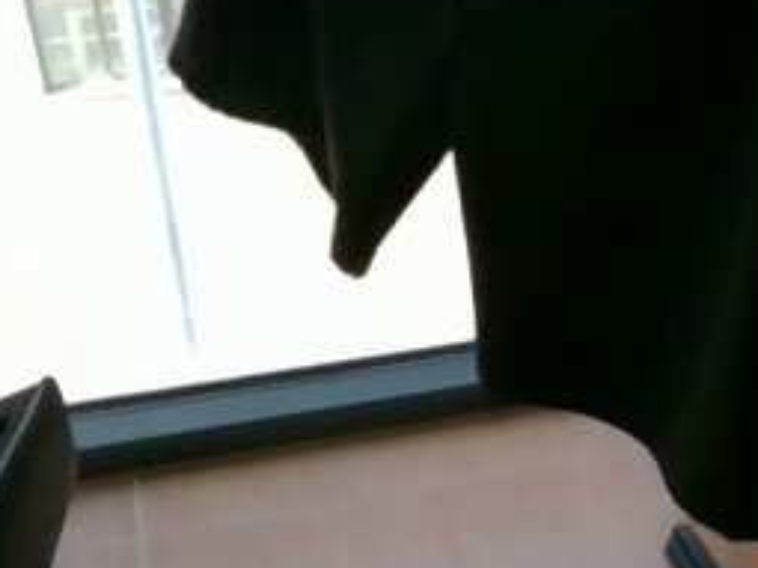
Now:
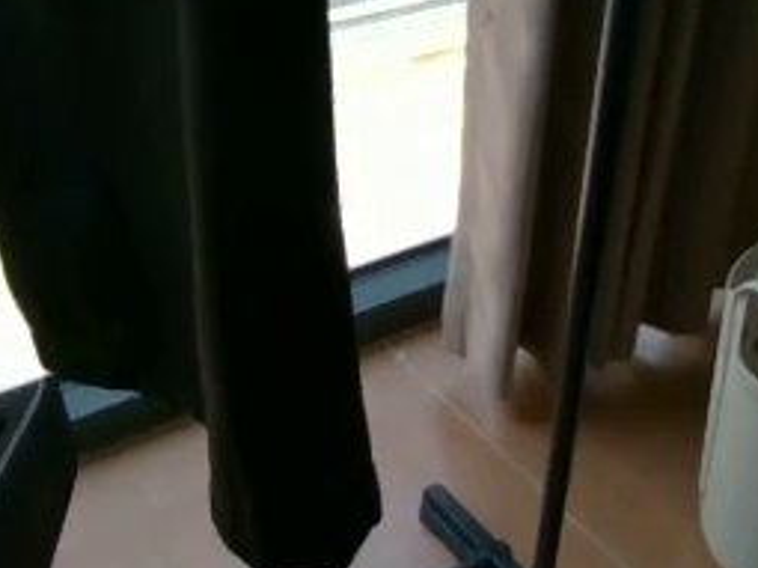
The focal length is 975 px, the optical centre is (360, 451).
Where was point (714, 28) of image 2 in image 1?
out of view
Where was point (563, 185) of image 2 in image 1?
out of view
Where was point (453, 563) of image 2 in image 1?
out of view
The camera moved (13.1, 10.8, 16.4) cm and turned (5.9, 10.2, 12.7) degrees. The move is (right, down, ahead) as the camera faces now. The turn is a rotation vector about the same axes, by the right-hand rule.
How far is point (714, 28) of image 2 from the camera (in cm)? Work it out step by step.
In image 1: out of view, so can't triangulate
Estimated depth ≈ 109.9 cm
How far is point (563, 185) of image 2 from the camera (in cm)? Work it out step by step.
In image 1: out of view, so can't triangulate
Estimated depth ≈ 111.6 cm
